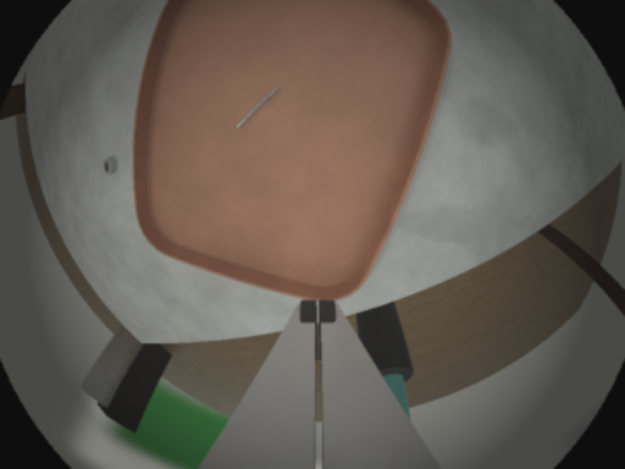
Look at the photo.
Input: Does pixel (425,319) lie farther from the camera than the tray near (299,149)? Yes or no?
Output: Yes.
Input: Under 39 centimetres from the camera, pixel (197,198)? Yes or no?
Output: Yes.
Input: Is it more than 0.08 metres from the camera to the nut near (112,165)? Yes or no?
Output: Yes.
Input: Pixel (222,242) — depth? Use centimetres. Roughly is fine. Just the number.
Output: 19
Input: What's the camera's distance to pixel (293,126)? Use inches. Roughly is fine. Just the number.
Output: 5
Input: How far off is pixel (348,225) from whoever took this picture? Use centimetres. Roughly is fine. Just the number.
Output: 17
